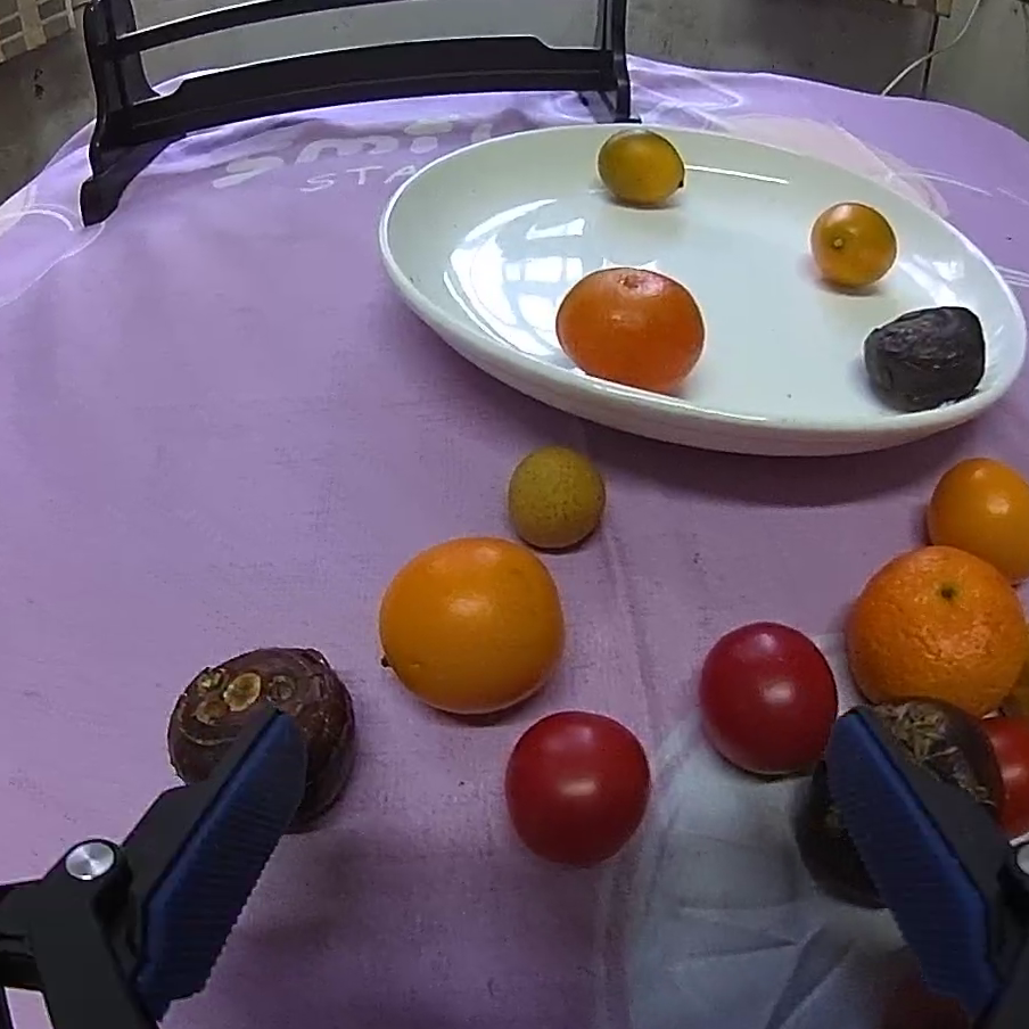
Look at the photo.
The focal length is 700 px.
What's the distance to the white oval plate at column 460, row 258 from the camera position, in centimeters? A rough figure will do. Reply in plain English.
In this image, the depth of the white oval plate at column 460, row 258 is roughly 26 cm.
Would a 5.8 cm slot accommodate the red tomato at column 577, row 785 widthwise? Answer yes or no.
yes
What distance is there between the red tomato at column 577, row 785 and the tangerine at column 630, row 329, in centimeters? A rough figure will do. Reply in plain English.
The red tomato at column 577, row 785 and the tangerine at column 630, row 329 sit about 12 cm from each other.
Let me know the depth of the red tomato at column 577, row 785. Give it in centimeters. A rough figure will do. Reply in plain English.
The red tomato at column 577, row 785 appears at a camera distance of 12 cm.
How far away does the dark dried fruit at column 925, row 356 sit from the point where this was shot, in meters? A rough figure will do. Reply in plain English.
In this image, the depth of the dark dried fruit at column 925, row 356 is roughly 0.20 m.
